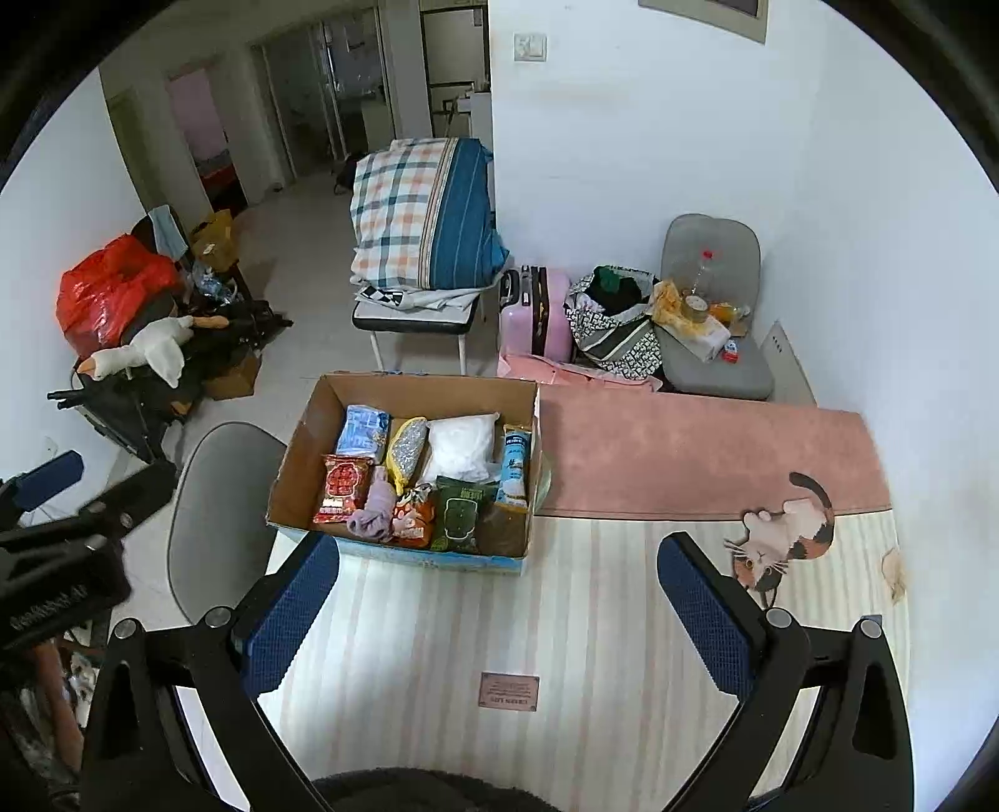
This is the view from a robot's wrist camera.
Q: Considering only the image's vertical axis, to reach the green snack bag @ (459, 500), which way does the pink suitcase @ (532, 294) need to move?
A: down
Q: In terms of width, is the pink suitcase @ (532, 294) smaller than 5.1 inches? Reply YES or NO.
A: NO
Q: Compared with the green snack bag @ (459, 500), is the pink suitcase @ (532, 294) closer to the camera or farther from it?
A: farther
Q: How do I get the cardboard box @ (404, 396) to the location of the pink suitcase @ (532, 294)? Answer in camera directions: left/right, up/down, forward/back. Give it in inches.
A: 10.2 inches to the right, 14.4 inches up, 22.8 inches forward
